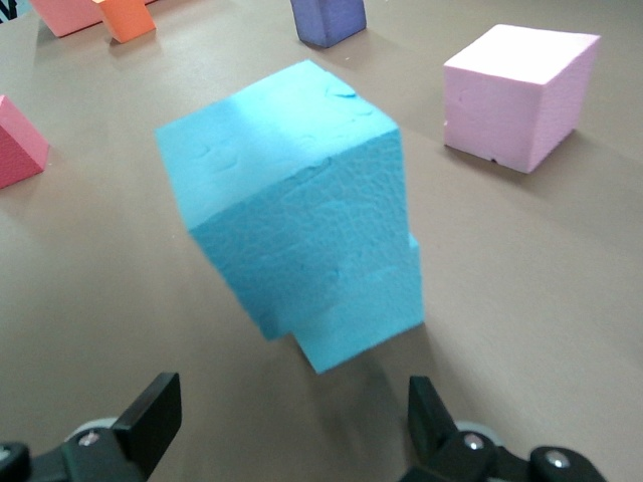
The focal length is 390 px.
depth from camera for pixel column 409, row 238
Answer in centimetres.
I'd say 14.7 cm.
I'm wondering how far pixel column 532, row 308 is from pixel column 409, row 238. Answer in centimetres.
Best guess: 8.6 cm.
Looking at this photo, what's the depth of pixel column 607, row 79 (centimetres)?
The depth is 29.3 cm.
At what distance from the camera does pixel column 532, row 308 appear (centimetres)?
Its depth is about 18.7 cm.
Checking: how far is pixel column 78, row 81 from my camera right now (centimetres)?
Pixel column 78, row 81 sits about 55.2 cm away.
